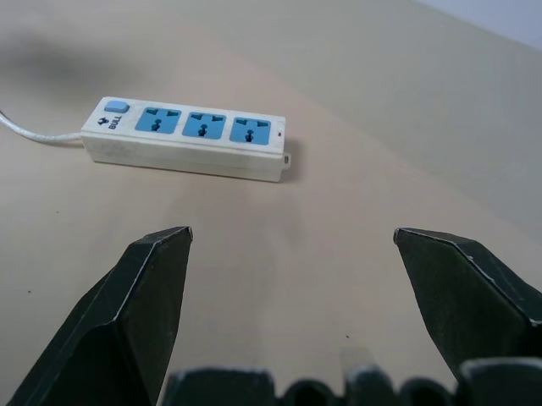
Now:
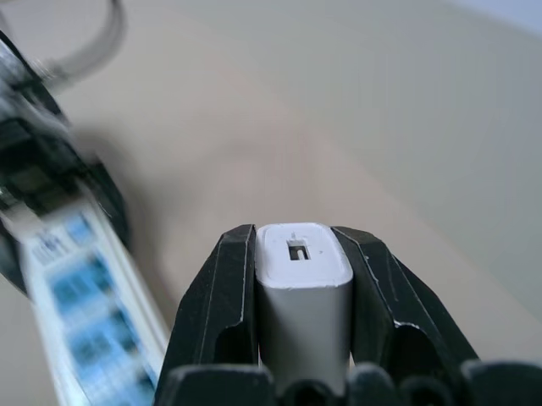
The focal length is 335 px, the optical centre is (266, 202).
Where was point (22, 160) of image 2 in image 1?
out of view
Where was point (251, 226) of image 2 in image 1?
on the gripper
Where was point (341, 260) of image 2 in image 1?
moved
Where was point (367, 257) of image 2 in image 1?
on the gripper
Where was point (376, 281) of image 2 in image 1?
on the gripper
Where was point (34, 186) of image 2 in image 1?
out of view
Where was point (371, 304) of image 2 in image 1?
on the gripper
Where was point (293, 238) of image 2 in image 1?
moved
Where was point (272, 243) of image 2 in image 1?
moved
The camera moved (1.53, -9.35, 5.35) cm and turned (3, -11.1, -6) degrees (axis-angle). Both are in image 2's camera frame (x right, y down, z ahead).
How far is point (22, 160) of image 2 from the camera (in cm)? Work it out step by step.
In image 1: out of view, so can't triangulate
Estimated depth ~ 21.2 cm
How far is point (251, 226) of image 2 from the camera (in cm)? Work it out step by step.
In image 1: it moves with the camera, so can't triangulate
Estimated depth ~ 9.2 cm
